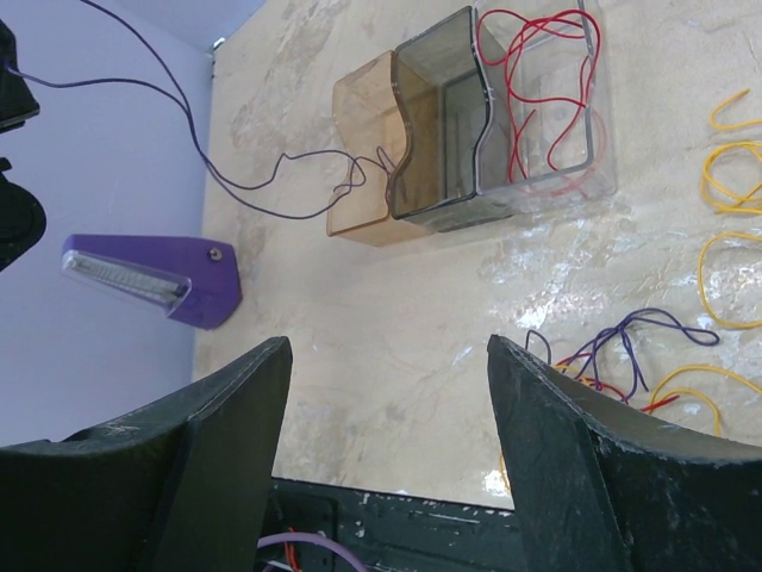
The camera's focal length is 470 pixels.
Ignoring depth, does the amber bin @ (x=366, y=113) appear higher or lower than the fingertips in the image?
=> The amber bin @ (x=366, y=113) is higher in the image.
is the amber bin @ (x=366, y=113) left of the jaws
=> Yes.
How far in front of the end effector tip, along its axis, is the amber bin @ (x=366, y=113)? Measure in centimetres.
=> 37.7 cm ahead.
